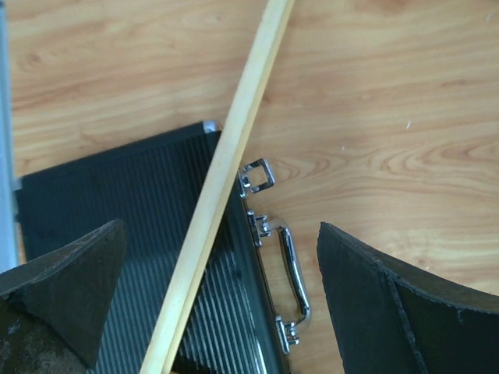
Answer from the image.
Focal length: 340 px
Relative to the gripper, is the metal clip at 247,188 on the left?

no

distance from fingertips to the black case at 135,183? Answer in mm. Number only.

158

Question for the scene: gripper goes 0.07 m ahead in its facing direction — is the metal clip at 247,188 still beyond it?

yes

